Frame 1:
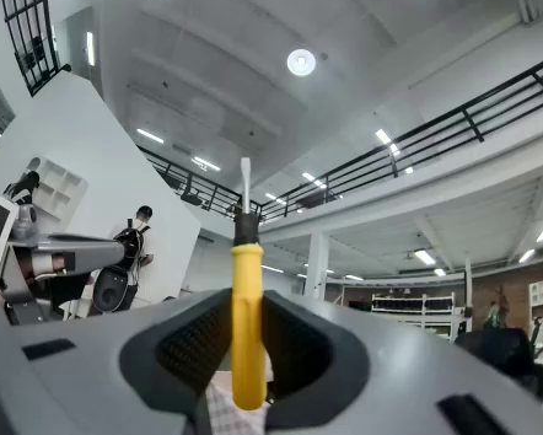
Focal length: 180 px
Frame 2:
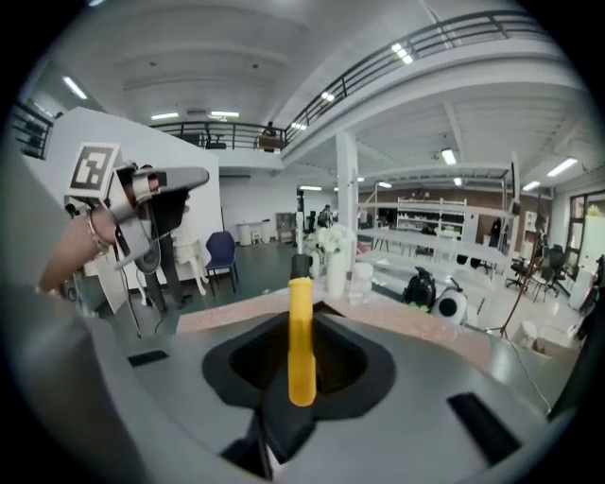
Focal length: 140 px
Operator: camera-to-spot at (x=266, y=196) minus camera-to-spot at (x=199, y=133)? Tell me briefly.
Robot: by 7.8 feet
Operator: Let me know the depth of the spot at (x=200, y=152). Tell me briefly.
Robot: Somewhere near 5.8 feet.
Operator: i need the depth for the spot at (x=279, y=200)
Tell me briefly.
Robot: 17.9 feet.
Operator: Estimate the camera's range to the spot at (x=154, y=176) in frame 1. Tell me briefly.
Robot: The spot at (x=154, y=176) in frame 1 sits about 8.8 feet away.
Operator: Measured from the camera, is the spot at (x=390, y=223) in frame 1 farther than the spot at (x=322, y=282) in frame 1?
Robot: no
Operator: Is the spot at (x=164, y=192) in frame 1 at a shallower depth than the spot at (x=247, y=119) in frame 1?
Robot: yes
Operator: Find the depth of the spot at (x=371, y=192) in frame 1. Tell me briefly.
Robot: About 8.3 feet from the camera.
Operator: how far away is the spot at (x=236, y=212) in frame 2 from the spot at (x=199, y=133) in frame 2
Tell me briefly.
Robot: About 8.7 feet.
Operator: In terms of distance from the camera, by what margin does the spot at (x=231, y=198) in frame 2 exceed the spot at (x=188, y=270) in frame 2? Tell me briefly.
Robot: 8.0 feet, approximately.
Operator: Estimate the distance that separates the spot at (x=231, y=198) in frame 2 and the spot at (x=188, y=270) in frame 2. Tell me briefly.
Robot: About 10.5 feet, straight-line.
